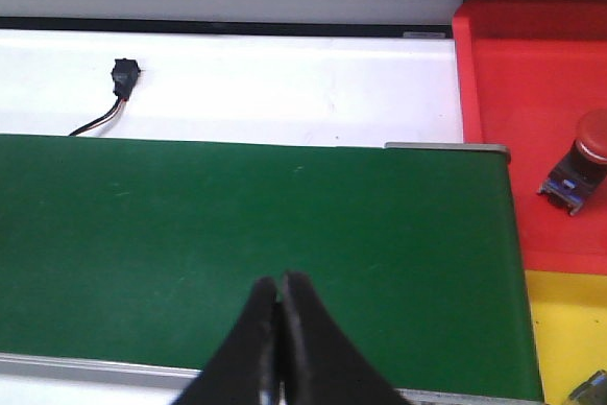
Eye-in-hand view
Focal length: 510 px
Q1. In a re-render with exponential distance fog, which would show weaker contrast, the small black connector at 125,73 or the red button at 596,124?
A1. the small black connector

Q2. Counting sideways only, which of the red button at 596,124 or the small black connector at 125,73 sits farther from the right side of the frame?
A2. the small black connector

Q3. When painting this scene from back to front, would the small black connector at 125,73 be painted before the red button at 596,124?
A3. yes

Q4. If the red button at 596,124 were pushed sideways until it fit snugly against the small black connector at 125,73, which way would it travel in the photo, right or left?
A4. left

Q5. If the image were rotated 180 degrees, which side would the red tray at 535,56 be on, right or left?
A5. left

